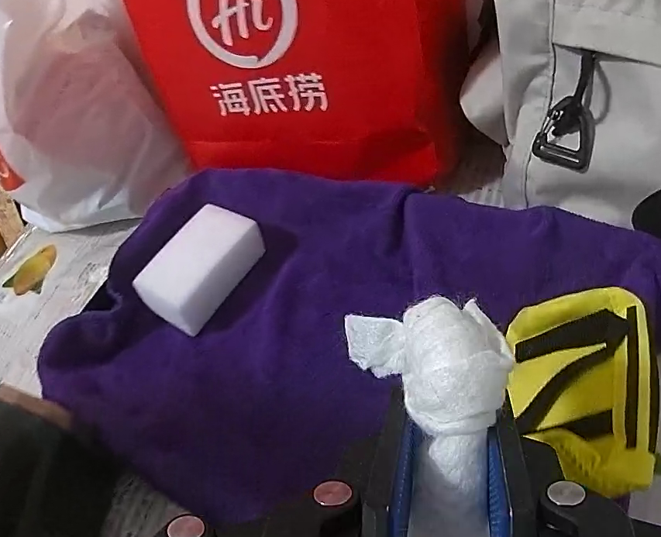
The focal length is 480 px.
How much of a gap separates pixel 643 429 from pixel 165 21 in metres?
0.372

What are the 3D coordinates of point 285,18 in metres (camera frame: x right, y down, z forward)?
(-0.035, -0.152, 0.266)

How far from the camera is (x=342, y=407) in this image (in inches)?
9.33

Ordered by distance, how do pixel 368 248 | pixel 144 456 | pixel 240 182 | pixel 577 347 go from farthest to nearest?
pixel 240 182, pixel 368 248, pixel 144 456, pixel 577 347

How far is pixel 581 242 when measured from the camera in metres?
0.227

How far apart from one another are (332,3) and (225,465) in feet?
0.843

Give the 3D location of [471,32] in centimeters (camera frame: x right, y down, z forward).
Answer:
(9.2, -16.9, 29.9)

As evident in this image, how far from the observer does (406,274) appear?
0.887 ft

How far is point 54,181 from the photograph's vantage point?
36.7 cm

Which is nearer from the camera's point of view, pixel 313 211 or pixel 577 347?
pixel 577 347

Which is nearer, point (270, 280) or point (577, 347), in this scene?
point (577, 347)

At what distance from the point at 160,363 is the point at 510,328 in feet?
0.694

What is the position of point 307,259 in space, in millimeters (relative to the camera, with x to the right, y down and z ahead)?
(-15, -6, 314)

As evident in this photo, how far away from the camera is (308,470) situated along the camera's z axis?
21.7 cm

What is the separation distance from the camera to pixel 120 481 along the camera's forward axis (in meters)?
0.244

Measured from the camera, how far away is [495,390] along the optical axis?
0.308ft

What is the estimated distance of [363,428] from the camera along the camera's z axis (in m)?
0.225

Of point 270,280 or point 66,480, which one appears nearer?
point 66,480

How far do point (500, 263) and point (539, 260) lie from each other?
0.83 inches

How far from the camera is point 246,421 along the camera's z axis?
24.5cm

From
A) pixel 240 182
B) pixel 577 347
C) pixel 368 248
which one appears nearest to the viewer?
pixel 577 347

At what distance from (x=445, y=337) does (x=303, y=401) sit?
0.159m

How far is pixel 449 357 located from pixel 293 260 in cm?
22.8
